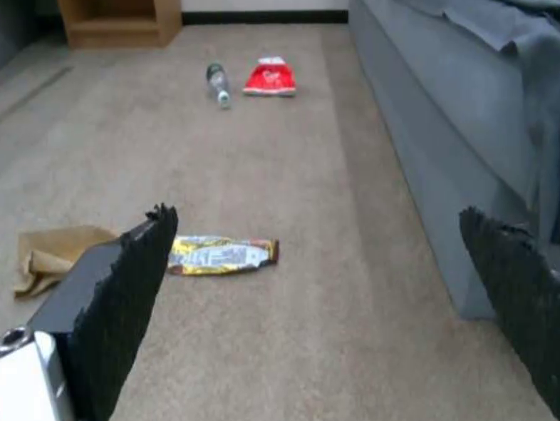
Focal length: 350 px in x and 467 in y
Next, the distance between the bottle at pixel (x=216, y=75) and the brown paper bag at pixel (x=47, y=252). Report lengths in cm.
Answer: 63.5 centimetres.
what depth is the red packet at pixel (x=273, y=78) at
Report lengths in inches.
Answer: 41.4 inches.
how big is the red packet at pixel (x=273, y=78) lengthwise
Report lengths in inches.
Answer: 5.6 inches.
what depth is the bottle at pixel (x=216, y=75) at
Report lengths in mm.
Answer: 1022 millimetres.
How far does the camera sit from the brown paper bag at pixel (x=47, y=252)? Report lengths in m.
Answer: 0.517 metres.
